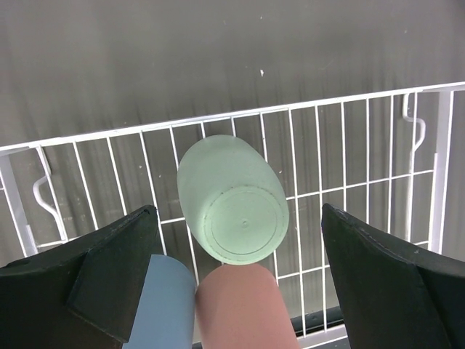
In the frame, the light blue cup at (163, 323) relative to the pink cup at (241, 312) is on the left.
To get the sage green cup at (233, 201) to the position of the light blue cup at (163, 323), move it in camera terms 48 millimetres left, 86 millimetres down and 36 millimetres forward.
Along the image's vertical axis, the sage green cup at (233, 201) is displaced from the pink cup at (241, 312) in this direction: up.
